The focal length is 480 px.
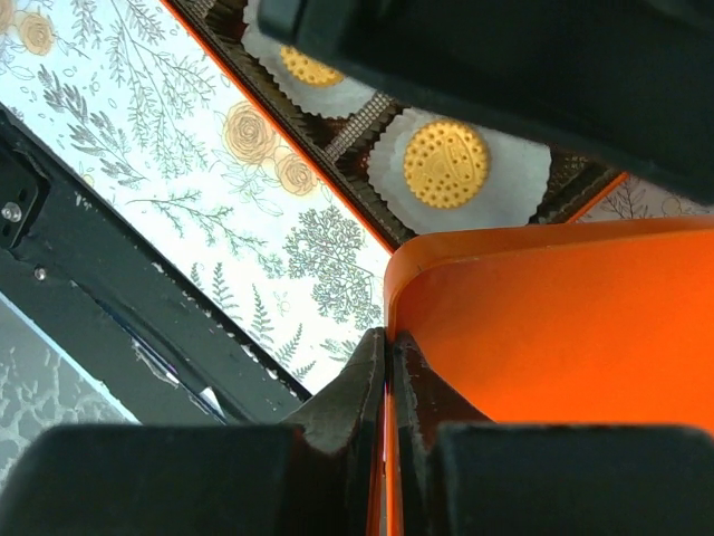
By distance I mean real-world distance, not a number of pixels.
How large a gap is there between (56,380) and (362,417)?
1.402 feet

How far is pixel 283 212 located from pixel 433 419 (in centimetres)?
25.9

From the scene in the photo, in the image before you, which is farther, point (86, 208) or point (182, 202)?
point (86, 208)

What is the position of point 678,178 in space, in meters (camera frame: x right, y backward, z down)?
(0.055, -0.078, -0.015)

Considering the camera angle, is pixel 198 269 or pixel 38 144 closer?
pixel 198 269

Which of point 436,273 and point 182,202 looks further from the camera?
point 182,202

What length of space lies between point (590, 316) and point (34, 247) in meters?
0.407

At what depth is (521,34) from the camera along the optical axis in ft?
0.218

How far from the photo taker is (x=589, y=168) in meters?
0.244

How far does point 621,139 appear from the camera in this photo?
0.075m

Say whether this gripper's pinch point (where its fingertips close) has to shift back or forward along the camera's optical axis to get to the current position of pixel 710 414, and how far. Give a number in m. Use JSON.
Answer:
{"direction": "forward", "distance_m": 0.028}

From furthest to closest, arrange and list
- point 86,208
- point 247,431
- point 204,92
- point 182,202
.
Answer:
point 86,208 → point 182,202 → point 204,92 → point 247,431

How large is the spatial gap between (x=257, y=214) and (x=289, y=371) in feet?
0.367

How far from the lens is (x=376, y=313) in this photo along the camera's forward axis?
0.316 metres

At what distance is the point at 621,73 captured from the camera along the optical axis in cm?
6.8

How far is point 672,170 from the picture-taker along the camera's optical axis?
3.05 inches

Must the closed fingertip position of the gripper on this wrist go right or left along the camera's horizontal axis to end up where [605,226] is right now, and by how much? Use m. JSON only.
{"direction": "right", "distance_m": 0.061}

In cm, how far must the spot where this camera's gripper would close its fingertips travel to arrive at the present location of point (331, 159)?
13.5

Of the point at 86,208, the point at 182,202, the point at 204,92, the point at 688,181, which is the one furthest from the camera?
the point at 86,208

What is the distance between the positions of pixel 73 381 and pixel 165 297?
0.126 m

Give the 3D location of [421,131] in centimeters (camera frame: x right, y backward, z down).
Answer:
(3.5, -26.3, -7.5)

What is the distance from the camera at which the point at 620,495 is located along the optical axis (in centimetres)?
2.9

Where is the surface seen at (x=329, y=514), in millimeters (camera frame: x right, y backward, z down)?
(-3, -47, 24)

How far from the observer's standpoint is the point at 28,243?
39.3 cm

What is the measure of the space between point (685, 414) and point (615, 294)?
7.2cm

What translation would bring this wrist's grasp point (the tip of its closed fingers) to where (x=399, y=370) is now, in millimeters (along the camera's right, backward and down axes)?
(-1, 45, 2)

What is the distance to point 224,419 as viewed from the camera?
0.373 m
